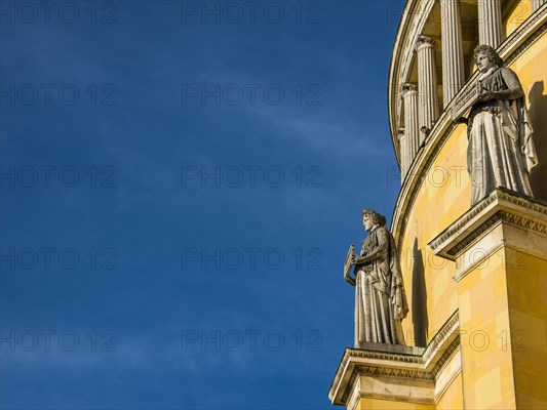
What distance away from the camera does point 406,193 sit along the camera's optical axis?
31.2m

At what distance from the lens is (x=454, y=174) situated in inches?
1106

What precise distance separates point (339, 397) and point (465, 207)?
441 centimetres

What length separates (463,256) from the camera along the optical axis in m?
22.0

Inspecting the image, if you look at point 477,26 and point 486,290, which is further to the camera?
point 477,26

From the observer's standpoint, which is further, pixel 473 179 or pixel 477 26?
pixel 477 26

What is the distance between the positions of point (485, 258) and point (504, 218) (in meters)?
0.68

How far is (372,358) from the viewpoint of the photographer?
83.9ft

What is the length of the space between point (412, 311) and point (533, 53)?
5961 mm

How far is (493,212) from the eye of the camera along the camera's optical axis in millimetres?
21198

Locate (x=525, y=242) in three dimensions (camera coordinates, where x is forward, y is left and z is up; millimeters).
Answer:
(21335, -3891, -577)

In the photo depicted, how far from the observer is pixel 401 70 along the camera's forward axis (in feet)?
118

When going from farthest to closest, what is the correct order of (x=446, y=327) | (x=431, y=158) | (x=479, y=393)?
(x=431, y=158) → (x=446, y=327) → (x=479, y=393)

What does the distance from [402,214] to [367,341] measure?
608cm

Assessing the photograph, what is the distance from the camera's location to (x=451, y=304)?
2639 centimetres

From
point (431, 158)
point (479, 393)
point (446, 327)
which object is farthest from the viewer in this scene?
point (431, 158)

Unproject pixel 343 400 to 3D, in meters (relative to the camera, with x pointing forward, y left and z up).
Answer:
(26.49, -1.33, -3.74)

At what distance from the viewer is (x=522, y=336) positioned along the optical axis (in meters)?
20.1

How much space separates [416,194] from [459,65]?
3.03 m

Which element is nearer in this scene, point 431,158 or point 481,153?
point 481,153

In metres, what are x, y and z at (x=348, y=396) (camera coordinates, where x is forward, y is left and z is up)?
(26.32, -1.42, -3.64)

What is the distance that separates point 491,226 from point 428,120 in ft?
37.0

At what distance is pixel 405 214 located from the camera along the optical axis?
103 feet
